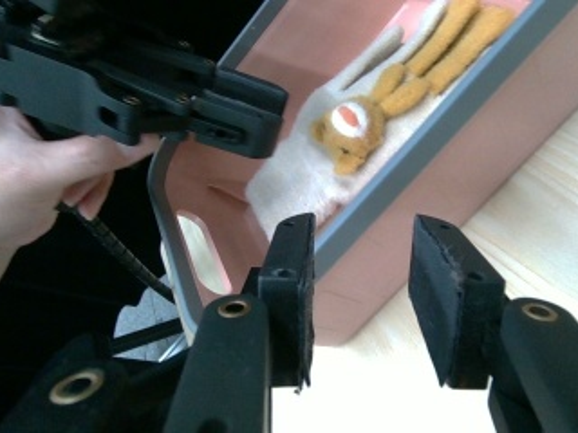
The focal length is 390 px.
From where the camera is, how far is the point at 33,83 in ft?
0.57

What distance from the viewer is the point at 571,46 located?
15.4 centimetres

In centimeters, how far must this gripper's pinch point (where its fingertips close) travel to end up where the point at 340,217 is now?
4.6

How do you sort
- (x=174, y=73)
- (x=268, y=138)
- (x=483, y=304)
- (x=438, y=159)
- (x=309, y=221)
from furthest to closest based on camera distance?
(x=174, y=73) > (x=268, y=138) > (x=438, y=159) > (x=309, y=221) > (x=483, y=304)

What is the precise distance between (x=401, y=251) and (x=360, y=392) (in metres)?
0.09

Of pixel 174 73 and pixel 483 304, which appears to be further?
pixel 174 73

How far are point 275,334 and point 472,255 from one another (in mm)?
43

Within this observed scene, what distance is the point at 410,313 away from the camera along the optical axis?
21.6 cm

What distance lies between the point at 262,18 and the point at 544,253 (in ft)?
0.78

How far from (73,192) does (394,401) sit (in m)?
0.21

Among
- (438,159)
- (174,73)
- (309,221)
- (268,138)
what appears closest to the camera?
(309,221)

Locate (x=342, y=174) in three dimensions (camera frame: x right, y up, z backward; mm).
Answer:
(31, 24, -223)

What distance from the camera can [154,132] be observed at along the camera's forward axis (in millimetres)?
184

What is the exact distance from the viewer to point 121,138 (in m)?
0.18

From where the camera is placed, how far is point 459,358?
2.86 inches

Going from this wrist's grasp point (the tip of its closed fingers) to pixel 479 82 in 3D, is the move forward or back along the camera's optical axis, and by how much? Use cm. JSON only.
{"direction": "forward", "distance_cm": 2.9}

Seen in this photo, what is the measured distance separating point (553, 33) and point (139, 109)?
0.565 feet

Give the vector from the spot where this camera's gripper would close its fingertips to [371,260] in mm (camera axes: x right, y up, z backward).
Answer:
(20, -15, -74)

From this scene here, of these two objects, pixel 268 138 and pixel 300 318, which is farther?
pixel 268 138

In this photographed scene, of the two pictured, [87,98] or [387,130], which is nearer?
[87,98]

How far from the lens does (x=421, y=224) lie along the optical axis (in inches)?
3.67

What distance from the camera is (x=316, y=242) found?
0.525 ft

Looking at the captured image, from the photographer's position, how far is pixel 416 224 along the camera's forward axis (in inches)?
3.83

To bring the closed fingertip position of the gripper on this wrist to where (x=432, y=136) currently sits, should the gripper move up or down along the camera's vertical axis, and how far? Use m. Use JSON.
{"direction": "up", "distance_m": 0.037}

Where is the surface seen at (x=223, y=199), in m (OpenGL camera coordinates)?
(-0.054, 0.014, -0.332)

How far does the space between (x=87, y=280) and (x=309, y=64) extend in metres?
1.22

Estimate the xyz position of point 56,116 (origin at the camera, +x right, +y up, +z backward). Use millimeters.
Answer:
(-101, 44, -180)
